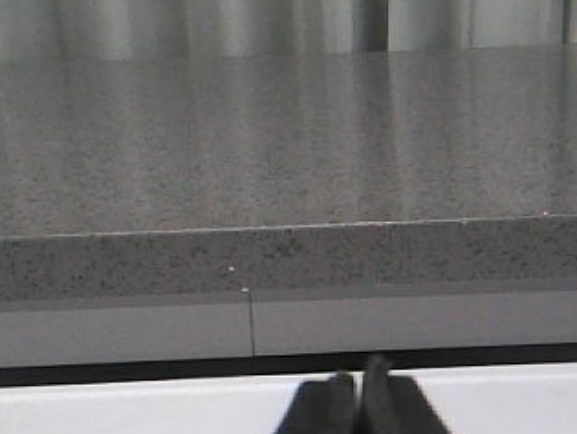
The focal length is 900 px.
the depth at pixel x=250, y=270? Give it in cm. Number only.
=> 52.1
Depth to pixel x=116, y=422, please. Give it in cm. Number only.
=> 51.0
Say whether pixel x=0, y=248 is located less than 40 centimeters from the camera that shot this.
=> No
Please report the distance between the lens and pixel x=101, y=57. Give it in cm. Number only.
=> 115.2
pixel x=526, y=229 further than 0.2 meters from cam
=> Yes
